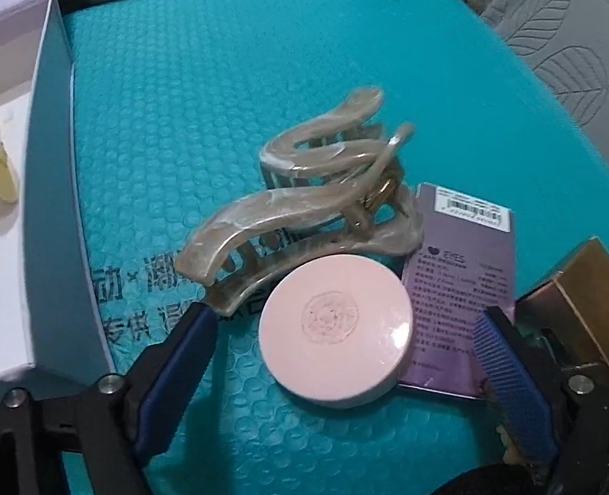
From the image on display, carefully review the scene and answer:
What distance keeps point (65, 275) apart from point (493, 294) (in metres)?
0.160

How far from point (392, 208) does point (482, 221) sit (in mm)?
46

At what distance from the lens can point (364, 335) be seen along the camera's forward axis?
10.7 centimetres

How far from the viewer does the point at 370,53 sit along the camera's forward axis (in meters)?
0.218

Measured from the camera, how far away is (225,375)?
0.127m

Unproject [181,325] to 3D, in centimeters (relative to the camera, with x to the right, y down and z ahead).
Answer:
(-3.5, 2.2, 9.9)

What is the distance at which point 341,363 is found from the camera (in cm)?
10.5

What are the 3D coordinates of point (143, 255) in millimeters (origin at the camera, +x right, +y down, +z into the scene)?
(-68, 5, 145)

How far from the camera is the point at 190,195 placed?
0.160m

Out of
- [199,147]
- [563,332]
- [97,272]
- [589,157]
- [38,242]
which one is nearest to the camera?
[38,242]

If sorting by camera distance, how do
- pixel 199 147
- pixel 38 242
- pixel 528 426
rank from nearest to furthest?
pixel 528 426
pixel 38 242
pixel 199 147

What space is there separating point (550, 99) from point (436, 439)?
0.254m

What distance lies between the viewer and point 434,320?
0.417ft

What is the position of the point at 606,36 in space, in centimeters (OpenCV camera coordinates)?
(29.0, -19.7, 22.2)

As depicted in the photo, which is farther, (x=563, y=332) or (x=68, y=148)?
(x=68, y=148)

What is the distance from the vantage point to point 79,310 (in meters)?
0.112

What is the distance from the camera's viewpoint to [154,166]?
0.165 metres

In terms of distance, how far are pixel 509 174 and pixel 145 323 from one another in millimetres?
197

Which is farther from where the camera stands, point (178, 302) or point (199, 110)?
point (199, 110)

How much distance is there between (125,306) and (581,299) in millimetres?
177

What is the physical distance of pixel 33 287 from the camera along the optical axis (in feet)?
0.264

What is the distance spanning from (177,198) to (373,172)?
0.089 m
